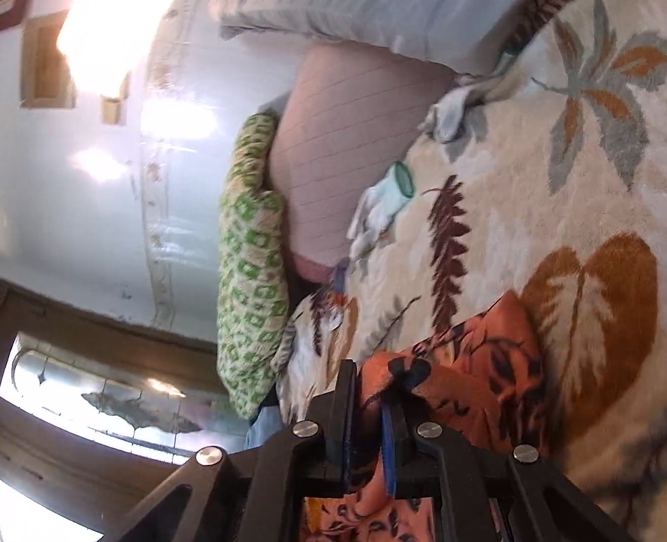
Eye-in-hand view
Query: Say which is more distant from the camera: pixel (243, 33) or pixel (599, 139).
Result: pixel (243, 33)
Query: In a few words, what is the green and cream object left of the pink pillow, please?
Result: A patterned pillow
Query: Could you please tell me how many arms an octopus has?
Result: An octopus has eight arms.
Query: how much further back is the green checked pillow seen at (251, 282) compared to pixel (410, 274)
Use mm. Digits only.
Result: 242
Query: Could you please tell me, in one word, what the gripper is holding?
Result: Cloth
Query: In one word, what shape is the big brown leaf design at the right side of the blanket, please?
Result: Heart
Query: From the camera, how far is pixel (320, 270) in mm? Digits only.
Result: 637
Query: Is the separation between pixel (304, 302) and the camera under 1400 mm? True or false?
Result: true
